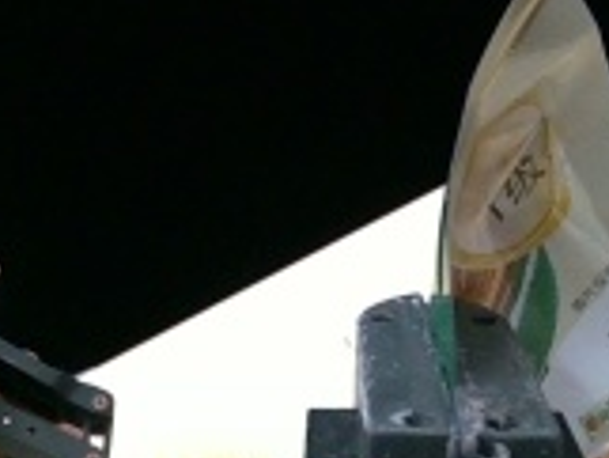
Input: How far from the camera would you say pixel (x=372, y=179) is?
Output: ~116.9 centimeters
Input: At what distance from the camera does pixel (x=508, y=357) appear?
Output: ~9.4 centimeters
Input: Judge whether pixel (x=304, y=24) lies more than 47 centimeters away from the camera. Yes or no?
Output: yes
Input: Identify whichever of pixel (x=54, y=391) and pixel (x=259, y=338) lies farther from the camera.
Output: pixel (x=259, y=338)
Input: Please compute the straight-line distance between pixel (x=508, y=357) and pixel (x=9, y=179).
Output: ~102.1 centimeters
Input: What's the as-the-crow-flies distance from pixel (x=304, y=24) to pixel (x=187, y=300)?
Output: ~40.5 centimeters
Input: what depth is pixel (x=9, y=179) at
Output: ~103.7 centimeters
